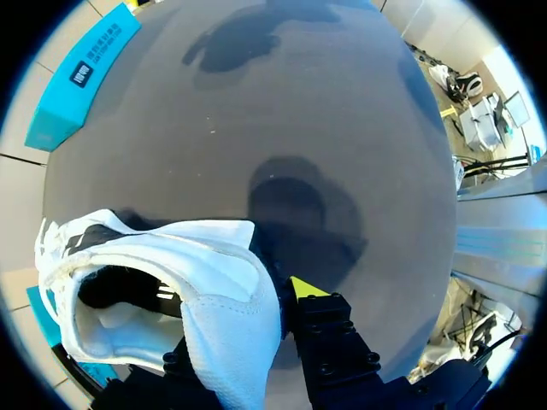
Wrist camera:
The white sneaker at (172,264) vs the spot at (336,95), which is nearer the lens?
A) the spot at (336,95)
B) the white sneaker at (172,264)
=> B
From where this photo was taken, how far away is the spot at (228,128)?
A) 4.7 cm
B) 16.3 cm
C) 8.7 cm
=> B
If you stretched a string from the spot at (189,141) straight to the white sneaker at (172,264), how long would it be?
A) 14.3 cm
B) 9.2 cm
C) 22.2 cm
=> A
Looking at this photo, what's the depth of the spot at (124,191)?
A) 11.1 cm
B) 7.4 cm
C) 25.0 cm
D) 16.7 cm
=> D
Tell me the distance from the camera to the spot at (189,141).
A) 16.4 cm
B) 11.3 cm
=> A
